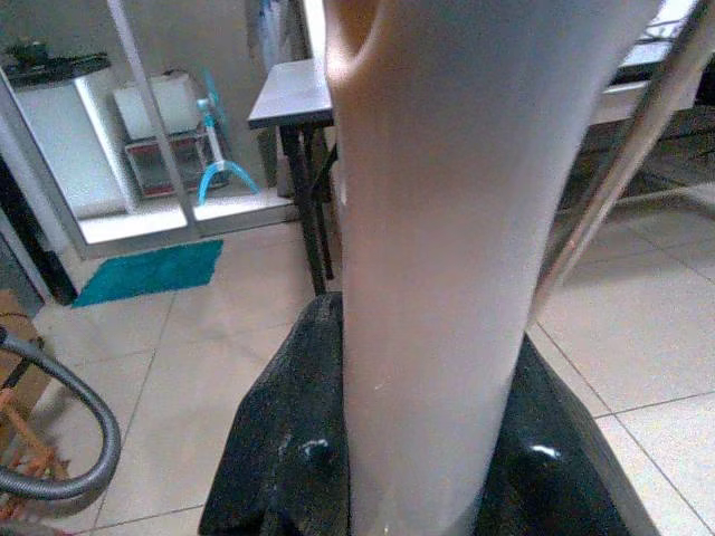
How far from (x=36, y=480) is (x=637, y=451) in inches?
42.12

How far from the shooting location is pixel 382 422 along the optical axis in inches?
2.40

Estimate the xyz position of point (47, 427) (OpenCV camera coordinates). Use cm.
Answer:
(-71.6, 37.0, 103.6)

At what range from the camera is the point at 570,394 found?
60 mm

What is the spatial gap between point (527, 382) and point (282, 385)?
1.30 inches

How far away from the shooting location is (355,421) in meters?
0.063

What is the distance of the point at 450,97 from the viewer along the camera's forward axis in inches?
2.04

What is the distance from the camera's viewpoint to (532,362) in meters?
0.065

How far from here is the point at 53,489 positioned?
2.555 ft

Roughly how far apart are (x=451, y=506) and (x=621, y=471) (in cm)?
2.2

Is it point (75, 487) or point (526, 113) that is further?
point (75, 487)

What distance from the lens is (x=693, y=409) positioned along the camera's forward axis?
2.971ft

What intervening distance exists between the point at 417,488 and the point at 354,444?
0.033 ft

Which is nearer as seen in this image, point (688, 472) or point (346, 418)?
point (346, 418)

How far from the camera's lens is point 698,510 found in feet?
2.484

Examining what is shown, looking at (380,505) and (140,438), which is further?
(140,438)

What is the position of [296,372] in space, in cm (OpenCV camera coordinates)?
(-0.9, 1.5, 6.2)

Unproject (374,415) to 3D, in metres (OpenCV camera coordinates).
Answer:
(0.002, 0.020, 0.061)

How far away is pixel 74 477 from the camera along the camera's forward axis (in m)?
0.919

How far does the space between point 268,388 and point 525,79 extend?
0.166ft
